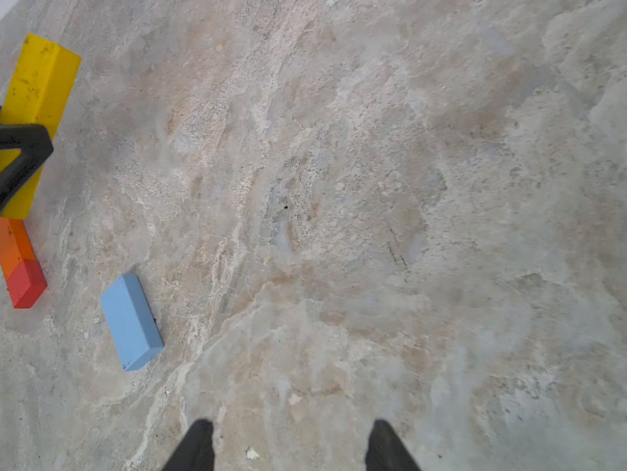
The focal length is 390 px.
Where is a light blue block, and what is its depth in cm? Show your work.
Position in the image: (139, 344)
Endpoints: (116, 280), (145, 364)
Size in the image = √((145 − 116)² + (364 − 280)²) = 89 px
Actual size ≈ 6.3 cm
Depth = focal length × actual size ÷ size in the image = 390 × 6.3 ÷ 89 = 27.6 cm
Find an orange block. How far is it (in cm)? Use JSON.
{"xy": [8, 230], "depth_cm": 37.5}
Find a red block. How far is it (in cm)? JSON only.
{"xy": [27, 284], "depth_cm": 34.5}
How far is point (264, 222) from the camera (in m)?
0.265
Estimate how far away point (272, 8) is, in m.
0.298
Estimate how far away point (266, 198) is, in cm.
26.9
